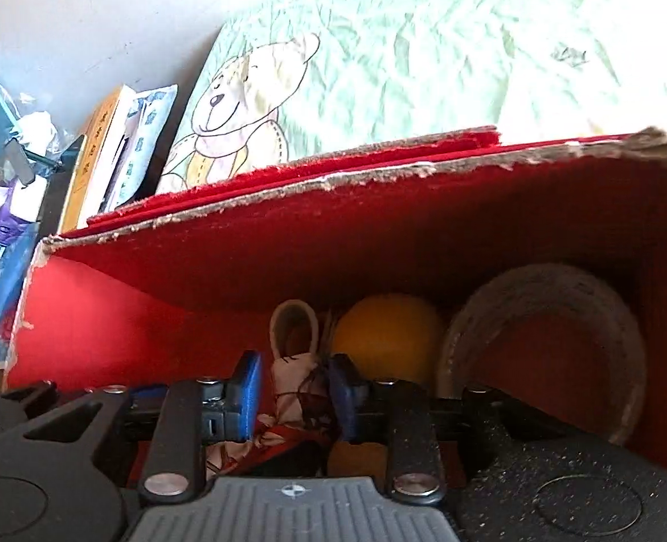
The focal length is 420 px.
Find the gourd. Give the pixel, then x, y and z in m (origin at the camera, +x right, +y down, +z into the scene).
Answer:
(384, 342), at (0.021, 0.029, 0.172)

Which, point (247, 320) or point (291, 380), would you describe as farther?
point (247, 320)

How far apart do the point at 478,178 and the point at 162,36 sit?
58.4 centimetres

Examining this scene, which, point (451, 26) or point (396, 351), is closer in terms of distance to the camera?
point (396, 351)

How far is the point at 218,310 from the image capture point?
288 mm

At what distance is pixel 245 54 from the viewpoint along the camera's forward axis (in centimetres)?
41.9

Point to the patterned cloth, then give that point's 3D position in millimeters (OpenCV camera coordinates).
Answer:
[294,388], at (-17, 54, 190)

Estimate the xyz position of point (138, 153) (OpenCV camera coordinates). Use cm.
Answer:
(-24.1, -14.7, 47.7)

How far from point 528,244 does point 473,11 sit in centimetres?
26.1

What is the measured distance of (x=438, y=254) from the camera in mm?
152

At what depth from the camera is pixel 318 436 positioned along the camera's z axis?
18.6 cm

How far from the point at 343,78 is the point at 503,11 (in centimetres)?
14.9

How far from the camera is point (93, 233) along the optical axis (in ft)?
0.597

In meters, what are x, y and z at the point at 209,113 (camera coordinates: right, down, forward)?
(-0.126, -0.163, 0.404)

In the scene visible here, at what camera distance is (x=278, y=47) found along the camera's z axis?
0.393 metres

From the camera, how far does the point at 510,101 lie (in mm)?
247

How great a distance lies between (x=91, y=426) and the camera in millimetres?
66

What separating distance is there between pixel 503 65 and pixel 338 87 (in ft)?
0.444

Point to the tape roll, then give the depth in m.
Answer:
(543, 349), 0.185 m

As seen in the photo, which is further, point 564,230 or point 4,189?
point 4,189
